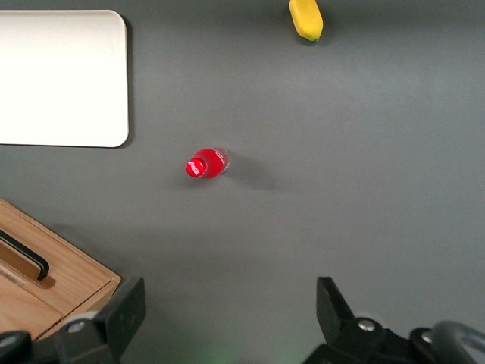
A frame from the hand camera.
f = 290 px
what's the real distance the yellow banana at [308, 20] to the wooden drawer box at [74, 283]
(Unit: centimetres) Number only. 66.4
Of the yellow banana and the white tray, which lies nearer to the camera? yellow banana
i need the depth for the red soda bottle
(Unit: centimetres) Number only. 44.8
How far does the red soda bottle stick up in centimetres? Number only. 19.1
